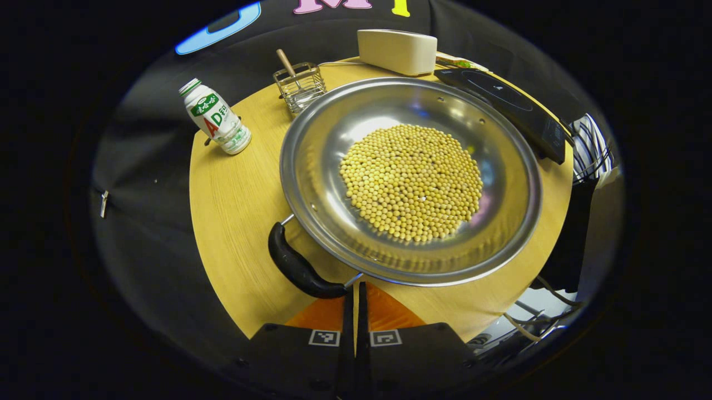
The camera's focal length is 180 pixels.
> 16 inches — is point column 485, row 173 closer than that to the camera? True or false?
true
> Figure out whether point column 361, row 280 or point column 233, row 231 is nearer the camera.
point column 361, row 280
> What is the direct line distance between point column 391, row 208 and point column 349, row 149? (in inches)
4 inches
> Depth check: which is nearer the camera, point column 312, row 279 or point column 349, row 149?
point column 312, row 279
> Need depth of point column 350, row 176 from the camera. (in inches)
8 inches
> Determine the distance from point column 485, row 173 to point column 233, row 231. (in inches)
14 inches
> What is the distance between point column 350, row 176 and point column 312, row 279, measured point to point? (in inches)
5 inches
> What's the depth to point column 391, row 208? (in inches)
7 inches
